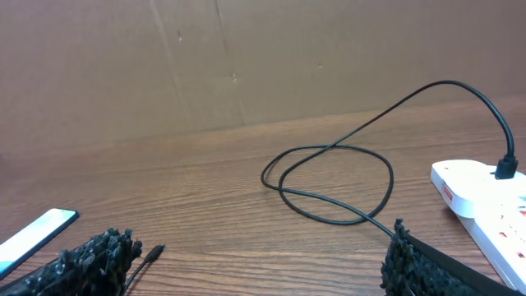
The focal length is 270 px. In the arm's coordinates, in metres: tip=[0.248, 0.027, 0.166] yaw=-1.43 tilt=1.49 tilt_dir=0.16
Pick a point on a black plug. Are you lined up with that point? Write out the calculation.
Black plug: at (506, 167)
Where the gripper would land if lowered vertically: below the picture
Offset right in the picture ≈ 0.229 m
Offset up in the picture ≈ 0.160 m
Picture right, in the arm's axes = (cos(yaw), sin(yaw)) = (cos(-1.43), sin(-1.43)) = (0.140, -0.990)
Picture up, in the arm's axes = (-sin(yaw), cos(yaw)) = (0.990, 0.140)
Move = offset right · picture right + offset up · picture up = 0.229 · (0.140, -0.990) + 0.160 · (0.990, 0.140) = (0.190, -0.204) m
New position = tip + move = (0.248, 0.027) + (0.190, -0.204) = (0.438, -0.177) m
Distance to move = √(0.190² + (-0.204)²) = 0.279 m
Lined up (within 0.02 m)? 0.279 ≥ 0.02, so no
